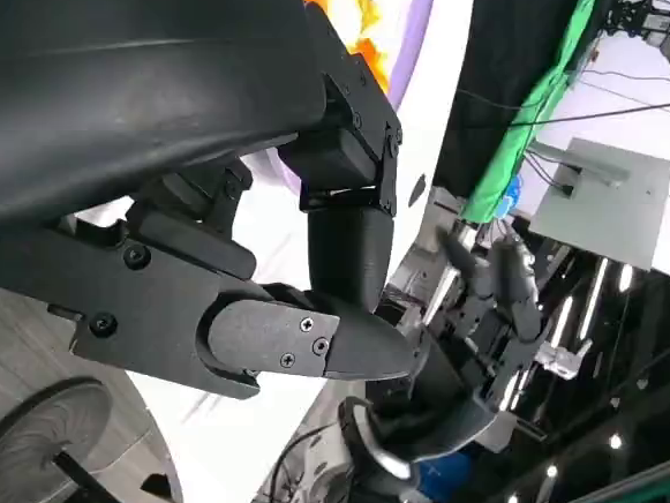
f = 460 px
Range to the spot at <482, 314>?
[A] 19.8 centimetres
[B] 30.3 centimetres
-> B
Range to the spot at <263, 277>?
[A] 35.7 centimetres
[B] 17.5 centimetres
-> A
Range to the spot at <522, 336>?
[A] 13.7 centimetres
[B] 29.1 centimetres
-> B
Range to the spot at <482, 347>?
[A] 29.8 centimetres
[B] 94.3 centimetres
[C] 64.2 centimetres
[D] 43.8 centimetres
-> A
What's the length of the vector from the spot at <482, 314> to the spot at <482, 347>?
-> 2.2 centimetres
